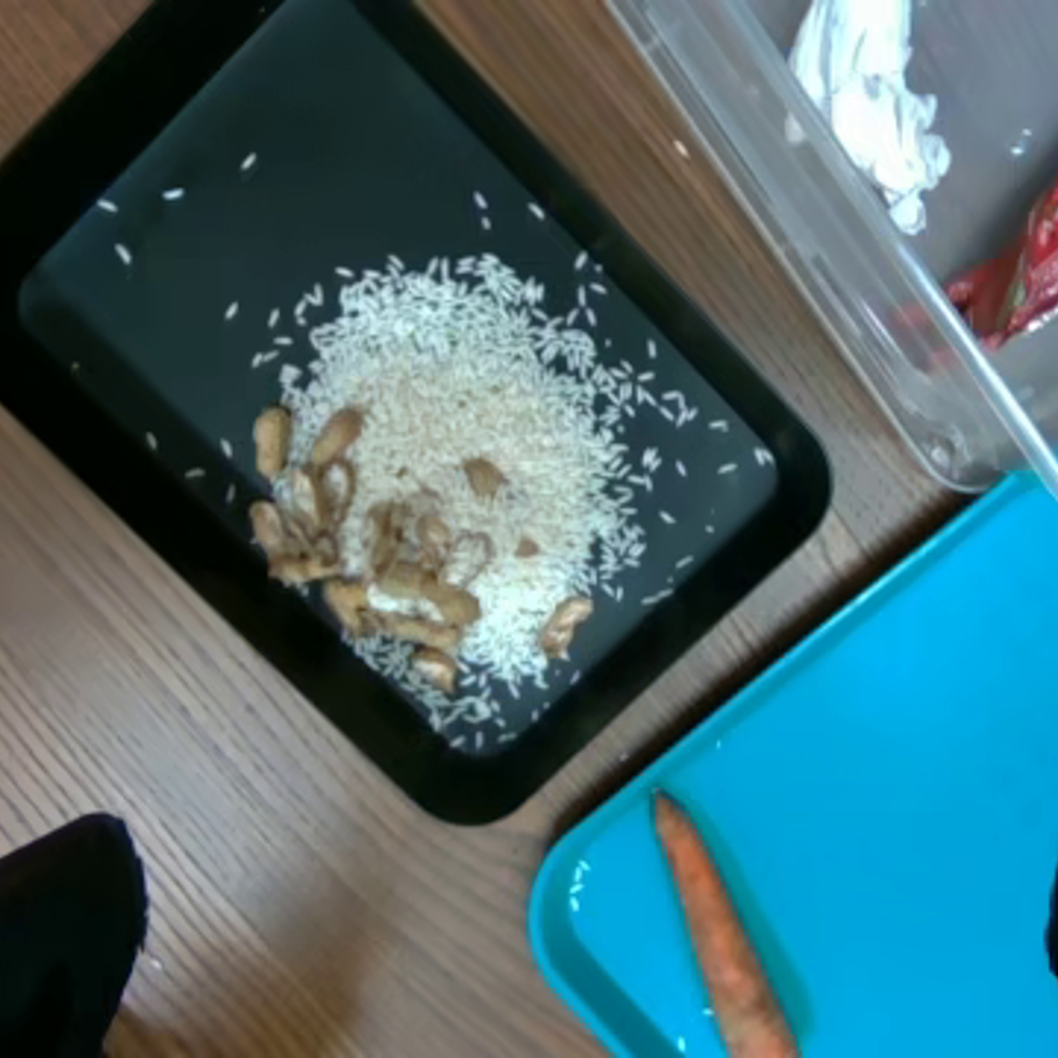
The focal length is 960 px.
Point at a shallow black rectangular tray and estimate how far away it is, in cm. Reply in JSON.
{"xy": [89, 395], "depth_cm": 34.9}
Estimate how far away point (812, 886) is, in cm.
38.0
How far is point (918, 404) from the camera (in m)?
0.354
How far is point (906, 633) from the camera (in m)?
0.367
